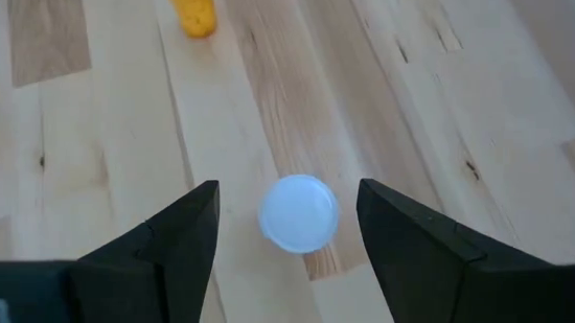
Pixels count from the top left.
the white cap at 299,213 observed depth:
11.4 cm
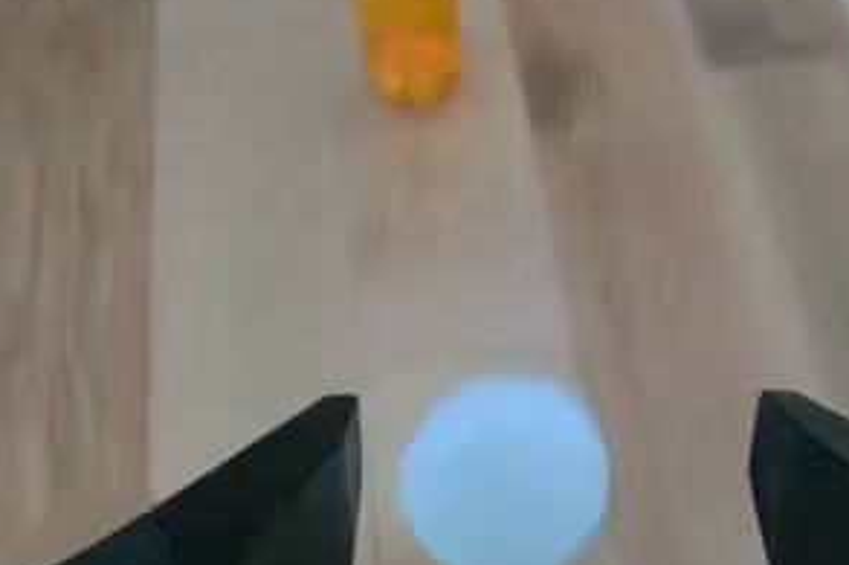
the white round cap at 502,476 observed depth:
11.9 cm
